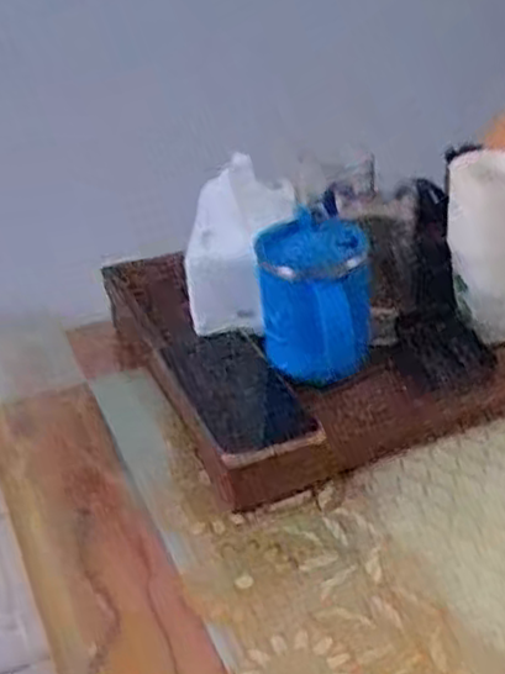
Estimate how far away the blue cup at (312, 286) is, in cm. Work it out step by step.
Opposite edges: (307, 208), (315, 385)
Physical size ≈ 13.5 cm
Size in the image = √((315 - 307)² + (385 - 208)²) = 177 px
Focal length ≈ 890 px
Depth = focal length · physical size / size in the image = 890 · 13.5 / 177 = 67.9 cm
